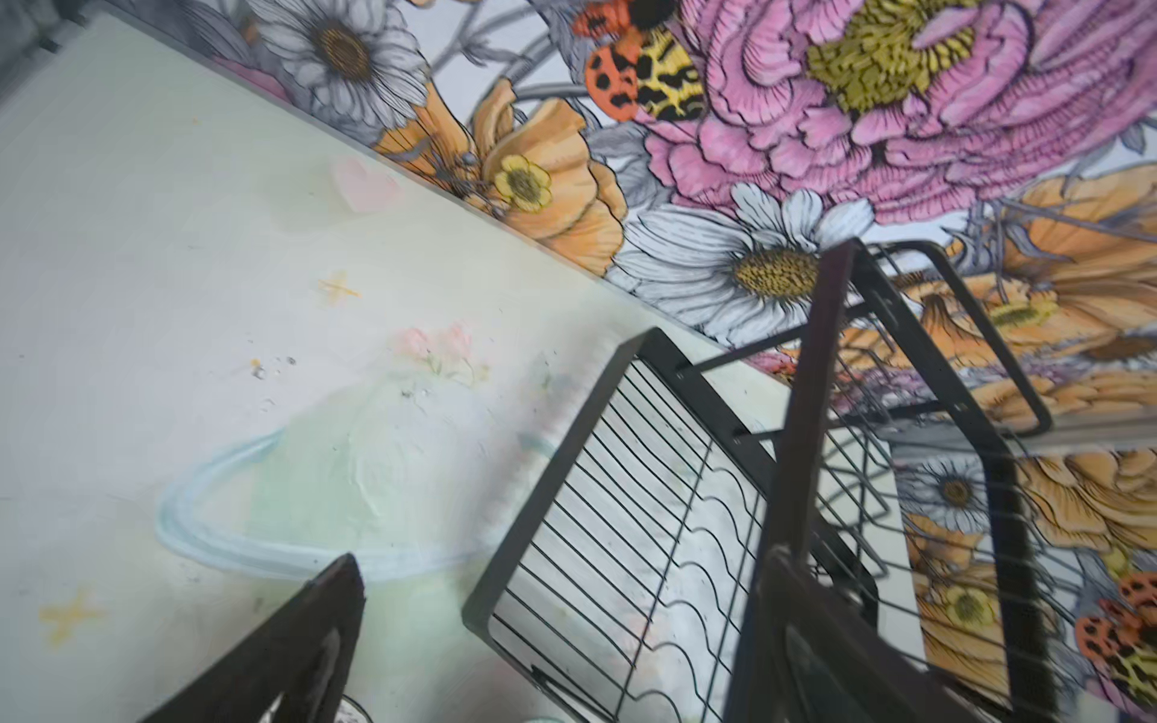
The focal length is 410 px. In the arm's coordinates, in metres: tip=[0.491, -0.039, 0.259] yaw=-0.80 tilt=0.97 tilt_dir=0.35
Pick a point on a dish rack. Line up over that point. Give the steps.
Dish rack: pixel (701, 581)
Going straight down, the gripper lands at: (380, 547)
Gap right in the image ~ 0.298 m
Gap up in the image ~ -0.036 m
Image right, in the arm's axes = (cos(yaw), sin(yaw)) = (cos(-0.80), sin(-0.80)) = (0.697, -0.717)
Image up, in the arm's axes = (-sin(yaw), cos(yaw)) = (0.717, 0.697)
Move = gap right * image right + gap up * image up = 0.298 * (0.697, -0.717) + (-0.036) * (0.717, 0.697) = (0.182, -0.239) m
Goal = tip + move = (0.491, -0.039) + (0.182, -0.239) = (0.673, -0.278) m
Length of the move = sqrt(0.182**2 + (-0.239)**2) = 0.300 m
Lined up before moving (within 0.02 m)? 0.300 >= 0.02, so no
